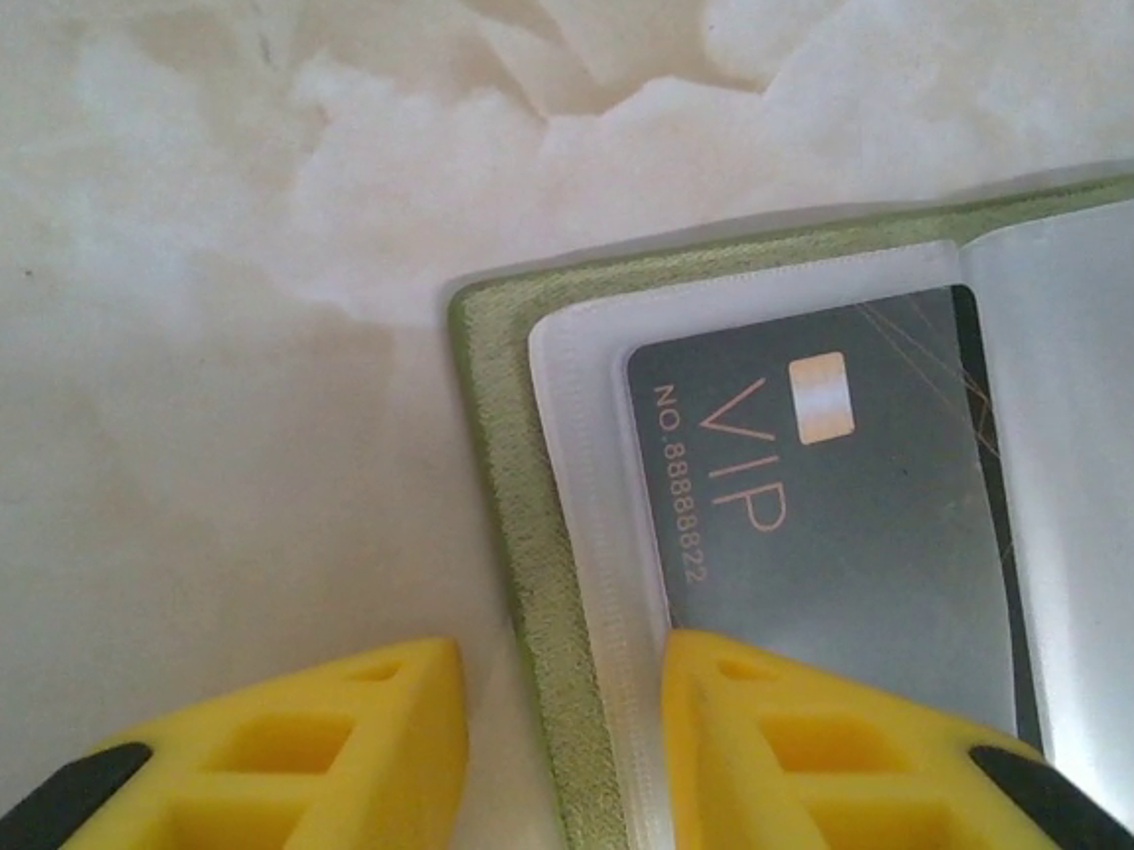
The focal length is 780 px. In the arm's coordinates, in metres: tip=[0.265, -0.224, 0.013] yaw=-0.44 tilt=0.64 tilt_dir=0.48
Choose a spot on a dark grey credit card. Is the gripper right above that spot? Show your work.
Dark grey credit card: pixel (821, 445)
Where the gripper would land: (550, 660)
Error right in the picture ≈ 0.036 m
Error up in the picture ≈ 0.027 m
Picture right, in the arm's axes = (cos(yaw), sin(yaw)) = (cos(-0.44), sin(-0.44)) = (0.905, -0.426)
Picture up, in the arm's axes = (-sin(yaw), cos(yaw)) = (0.426, 0.905)
Move = error right × picture right + error up × picture up = 0.036 × (0.905, -0.426) + 0.027 × (0.426, 0.905) = (0.044, 0.009) m
Target = tip + move = (0.265, -0.224) + (0.044, 0.009) = (0.309, -0.215) m
Length of the move = √(0.044² + 0.009²) = 0.045 m
Lined up (within 0.02 m)? 0.045 ≥ 0.02, so no
